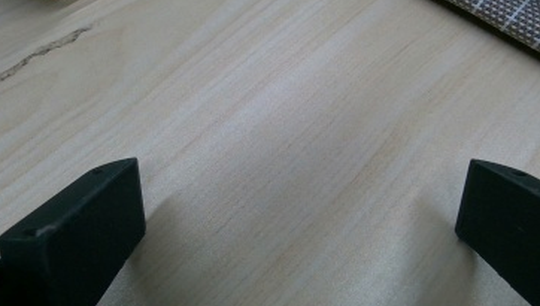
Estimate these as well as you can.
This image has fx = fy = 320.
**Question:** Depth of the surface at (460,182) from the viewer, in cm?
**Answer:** 10.6 cm

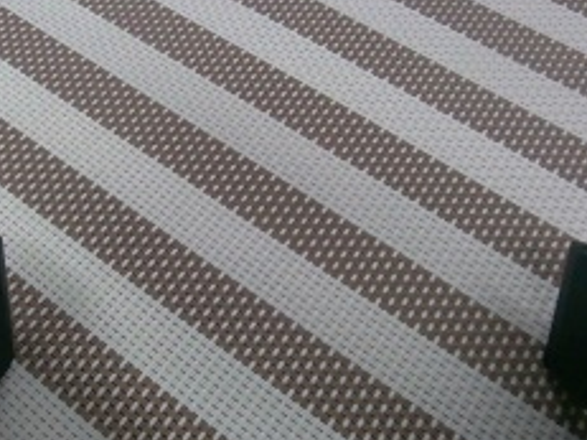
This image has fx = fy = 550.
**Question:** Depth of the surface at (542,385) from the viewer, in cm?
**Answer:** 10.4 cm

